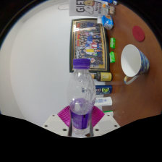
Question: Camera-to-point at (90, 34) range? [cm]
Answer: 46.1

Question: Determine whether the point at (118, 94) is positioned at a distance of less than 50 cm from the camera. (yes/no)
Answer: yes

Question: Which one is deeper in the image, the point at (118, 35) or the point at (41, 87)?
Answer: point at (41, 87)

